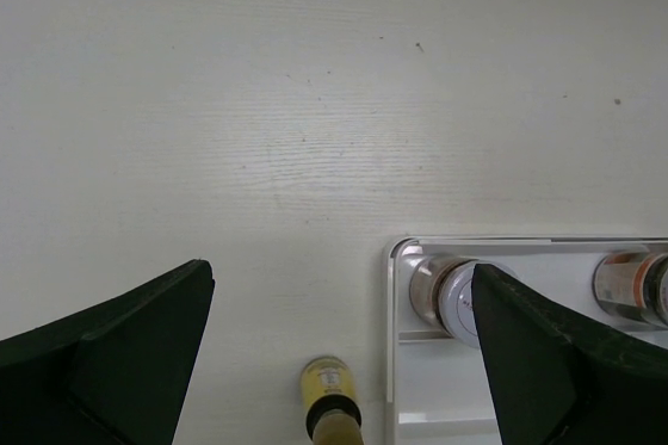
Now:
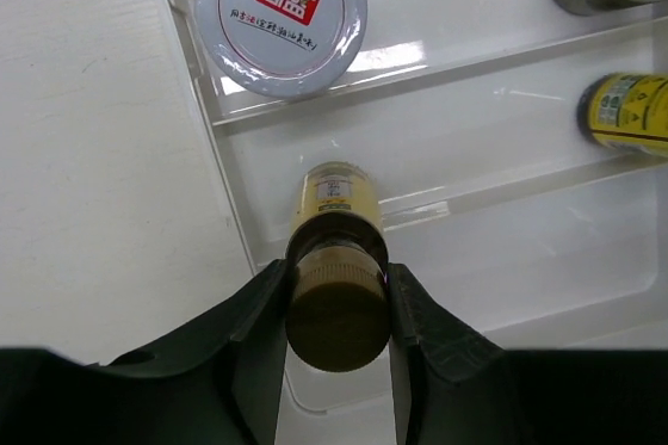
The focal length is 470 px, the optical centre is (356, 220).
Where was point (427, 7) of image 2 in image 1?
hidden
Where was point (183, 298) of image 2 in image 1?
out of view
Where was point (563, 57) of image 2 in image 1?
hidden
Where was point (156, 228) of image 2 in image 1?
hidden
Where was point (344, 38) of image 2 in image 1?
hidden
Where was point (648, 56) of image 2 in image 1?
hidden
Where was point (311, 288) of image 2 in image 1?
moved
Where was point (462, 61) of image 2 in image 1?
hidden
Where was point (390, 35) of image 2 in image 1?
hidden
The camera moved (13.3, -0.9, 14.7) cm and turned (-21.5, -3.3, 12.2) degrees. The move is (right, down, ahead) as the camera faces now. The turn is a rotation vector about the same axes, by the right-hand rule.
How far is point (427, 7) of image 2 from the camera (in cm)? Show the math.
Match in image 1: hidden, so can't triangulate
Depth ≈ 26.0 cm
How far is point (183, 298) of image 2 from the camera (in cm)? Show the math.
Match in image 1: out of view, so can't triangulate
Depth ≈ 30.3 cm
